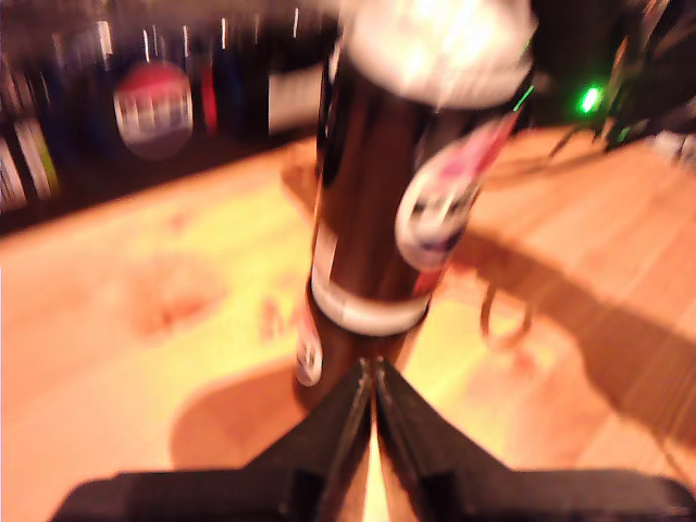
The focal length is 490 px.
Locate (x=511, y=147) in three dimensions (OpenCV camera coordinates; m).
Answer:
(0.183, -0.140, 0.578)

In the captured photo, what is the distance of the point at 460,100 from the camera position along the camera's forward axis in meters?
0.147

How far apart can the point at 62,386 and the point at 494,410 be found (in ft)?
0.879

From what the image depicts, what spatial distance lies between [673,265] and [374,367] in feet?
1.499

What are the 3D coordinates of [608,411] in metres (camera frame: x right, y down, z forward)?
(0.175, 0.100, 0.343)

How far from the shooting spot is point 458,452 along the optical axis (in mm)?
84

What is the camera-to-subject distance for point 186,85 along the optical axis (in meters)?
0.377

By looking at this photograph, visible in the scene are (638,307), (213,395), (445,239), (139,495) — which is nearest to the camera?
(139,495)

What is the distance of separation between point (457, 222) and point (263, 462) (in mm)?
126

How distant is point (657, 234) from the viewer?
503mm

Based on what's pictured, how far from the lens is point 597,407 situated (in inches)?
13.54

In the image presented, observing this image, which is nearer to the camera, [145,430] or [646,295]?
[145,430]

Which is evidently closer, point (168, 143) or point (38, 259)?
point (38, 259)

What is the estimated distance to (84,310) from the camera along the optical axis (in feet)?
1.077

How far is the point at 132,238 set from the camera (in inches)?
14.94

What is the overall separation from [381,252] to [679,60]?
8.90 inches

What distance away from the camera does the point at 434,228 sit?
0.180 meters

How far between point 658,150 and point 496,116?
1.963 ft

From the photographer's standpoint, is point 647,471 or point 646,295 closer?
point 647,471

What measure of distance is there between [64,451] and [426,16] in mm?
276

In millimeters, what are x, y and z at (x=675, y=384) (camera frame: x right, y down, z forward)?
(240, 88, 370)

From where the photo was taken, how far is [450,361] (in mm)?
350

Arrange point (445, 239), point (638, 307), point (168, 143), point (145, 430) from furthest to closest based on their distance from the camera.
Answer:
point (638, 307) > point (168, 143) > point (145, 430) > point (445, 239)
